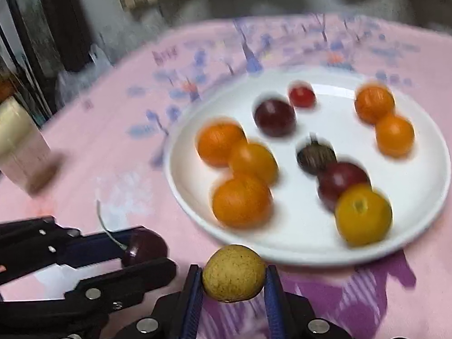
Q: Quick check: width of the dark fruit at column 273, row 114?
A. 10.0 cm B. 6.3 cm C. 3.9 cm
A: C. 3.9 cm
Q: Which sits further from the lens, the dark cherry at column 145, row 247 or the dark fruit at column 273, row 114?
A. the dark fruit B. the dark cherry
A: A. the dark fruit
Q: So how far away from us is the tangerine at column 218, row 138 in this picture?
A. 108.9 cm B. 23.3 cm C. 10.8 cm D. 50.4 cm
A: B. 23.3 cm
